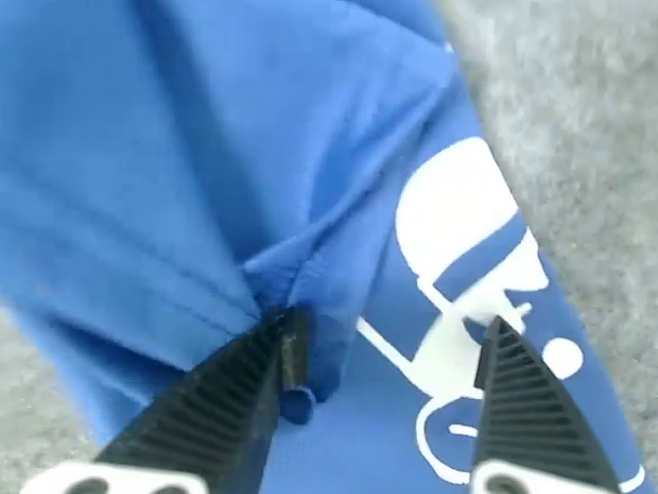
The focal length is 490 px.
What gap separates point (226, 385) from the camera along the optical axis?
99mm

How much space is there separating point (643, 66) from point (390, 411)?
4.25 inches

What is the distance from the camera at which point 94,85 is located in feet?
0.36

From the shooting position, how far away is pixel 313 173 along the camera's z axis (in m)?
0.12

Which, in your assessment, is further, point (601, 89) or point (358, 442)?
point (358, 442)

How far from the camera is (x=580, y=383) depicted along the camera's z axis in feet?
0.44

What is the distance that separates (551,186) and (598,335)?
0.05 m

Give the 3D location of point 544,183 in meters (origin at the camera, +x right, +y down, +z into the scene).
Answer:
(0.055, -0.016, 0.122)

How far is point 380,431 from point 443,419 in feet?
0.06

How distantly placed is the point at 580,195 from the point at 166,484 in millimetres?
113

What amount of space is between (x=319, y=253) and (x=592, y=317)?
0.08 meters

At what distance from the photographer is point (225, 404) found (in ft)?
0.31

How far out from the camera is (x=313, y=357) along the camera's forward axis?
0.422ft

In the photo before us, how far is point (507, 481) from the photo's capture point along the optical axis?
7.4cm

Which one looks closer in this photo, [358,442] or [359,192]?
[359,192]

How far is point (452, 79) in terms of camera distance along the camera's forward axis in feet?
0.36

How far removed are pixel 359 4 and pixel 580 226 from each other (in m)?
0.08

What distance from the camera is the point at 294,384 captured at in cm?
11.9

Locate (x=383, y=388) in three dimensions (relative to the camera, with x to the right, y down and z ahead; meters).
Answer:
(0.015, 0.039, 0.133)

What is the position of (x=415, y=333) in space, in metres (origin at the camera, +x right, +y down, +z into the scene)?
(0.023, 0.023, 0.129)
